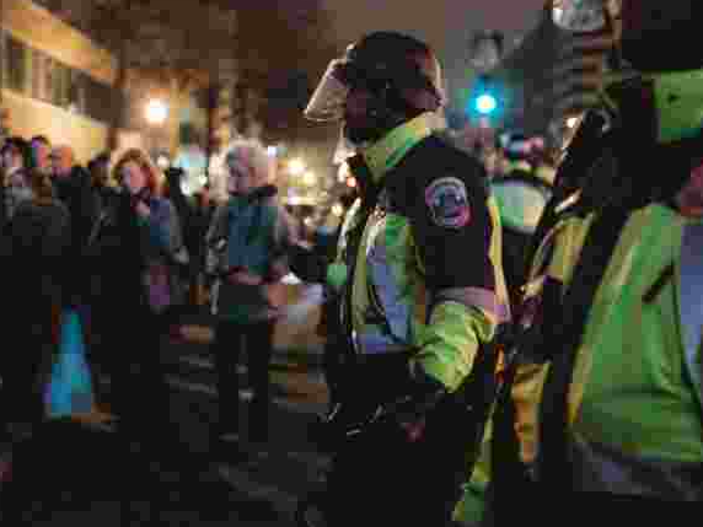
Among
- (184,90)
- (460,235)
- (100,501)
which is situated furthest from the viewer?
(184,90)

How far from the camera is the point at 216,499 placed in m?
6.93

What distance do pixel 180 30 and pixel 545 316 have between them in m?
42.7

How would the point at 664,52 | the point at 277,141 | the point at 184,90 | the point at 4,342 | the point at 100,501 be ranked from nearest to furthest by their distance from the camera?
the point at 664,52 < the point at 100,501 < the point at 4,342 < the point at 184,90 < the point at 277,141

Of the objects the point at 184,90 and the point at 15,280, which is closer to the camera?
the point at 15,280

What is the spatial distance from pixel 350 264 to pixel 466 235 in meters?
0.56

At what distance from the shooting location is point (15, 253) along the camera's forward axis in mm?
8390

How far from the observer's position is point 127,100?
205ft

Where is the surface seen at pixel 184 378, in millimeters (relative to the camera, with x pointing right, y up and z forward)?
(-1572, -1089, 11603)

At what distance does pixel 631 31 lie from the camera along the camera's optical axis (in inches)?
77.6

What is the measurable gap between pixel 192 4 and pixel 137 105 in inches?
827

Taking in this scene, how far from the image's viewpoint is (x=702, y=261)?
177 cm

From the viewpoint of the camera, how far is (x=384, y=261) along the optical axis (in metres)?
3.71

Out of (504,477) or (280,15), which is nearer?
(504,477)

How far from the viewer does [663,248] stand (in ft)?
5.97

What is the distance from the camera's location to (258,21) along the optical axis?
155ft

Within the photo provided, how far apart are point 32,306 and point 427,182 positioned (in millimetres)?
5364

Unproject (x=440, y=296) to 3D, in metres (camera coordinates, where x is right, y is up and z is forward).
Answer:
(0.25, -0.09, 3.48)

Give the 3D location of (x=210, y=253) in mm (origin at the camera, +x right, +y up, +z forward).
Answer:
(-980, 69, 8544)

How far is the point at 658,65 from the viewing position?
1959mm

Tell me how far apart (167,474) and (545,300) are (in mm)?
5797

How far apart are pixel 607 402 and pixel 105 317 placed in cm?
778

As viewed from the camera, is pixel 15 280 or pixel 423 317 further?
pixel 15 280
